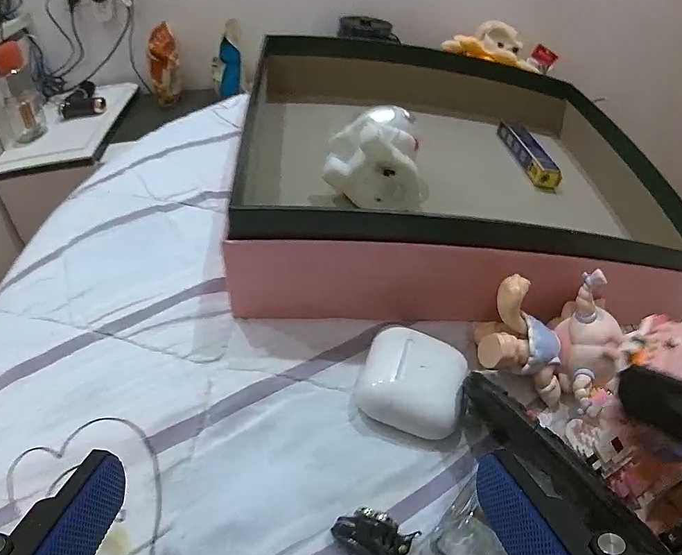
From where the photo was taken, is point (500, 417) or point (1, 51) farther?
point (1, 51)

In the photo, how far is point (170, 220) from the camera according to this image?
220 mm

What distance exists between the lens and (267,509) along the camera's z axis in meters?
0.129

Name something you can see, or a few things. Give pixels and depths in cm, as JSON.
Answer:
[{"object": "small blue box", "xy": [529, 155], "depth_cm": 29.2}, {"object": "small doll", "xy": [529, 339], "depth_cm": 16.4}, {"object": "white figurine", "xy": [377, 159], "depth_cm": 21.0}]

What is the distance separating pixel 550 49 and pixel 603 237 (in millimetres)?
1216

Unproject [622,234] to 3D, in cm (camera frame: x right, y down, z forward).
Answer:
(21.1, -3.9, 27.0)

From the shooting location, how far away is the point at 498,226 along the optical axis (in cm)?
16.0

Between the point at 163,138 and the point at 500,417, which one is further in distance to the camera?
the point at 163,138

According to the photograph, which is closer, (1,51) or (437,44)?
(1,51)

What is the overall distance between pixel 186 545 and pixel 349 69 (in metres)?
0.339

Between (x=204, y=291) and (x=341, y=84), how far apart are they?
0.227m

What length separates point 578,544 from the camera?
0.205 ft

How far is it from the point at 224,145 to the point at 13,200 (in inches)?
34.02

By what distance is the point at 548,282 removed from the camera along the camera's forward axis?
18.1 centimetres

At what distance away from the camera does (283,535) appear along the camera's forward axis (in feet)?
0.406

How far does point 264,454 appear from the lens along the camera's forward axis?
14.3cm

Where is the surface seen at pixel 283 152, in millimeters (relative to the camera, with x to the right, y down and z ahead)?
(-36, -84, 274)

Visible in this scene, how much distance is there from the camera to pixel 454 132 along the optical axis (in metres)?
0.326
